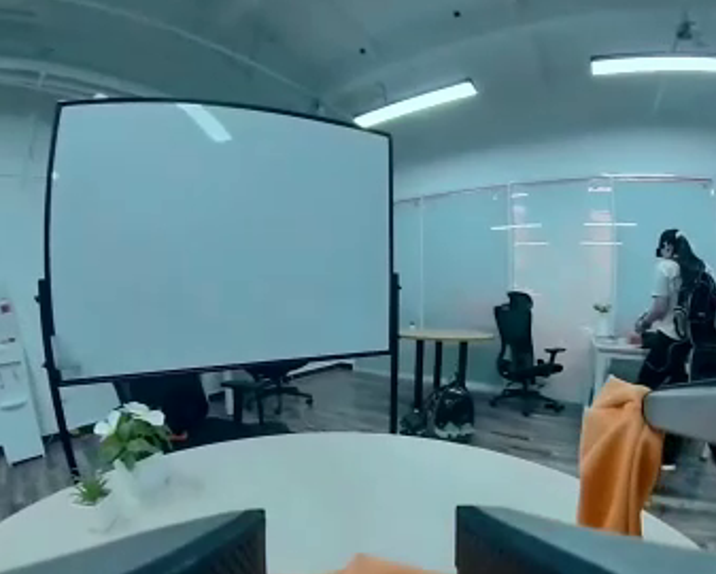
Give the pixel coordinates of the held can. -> The camera can't see the held can from here.
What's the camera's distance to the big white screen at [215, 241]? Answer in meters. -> 0.98 meters
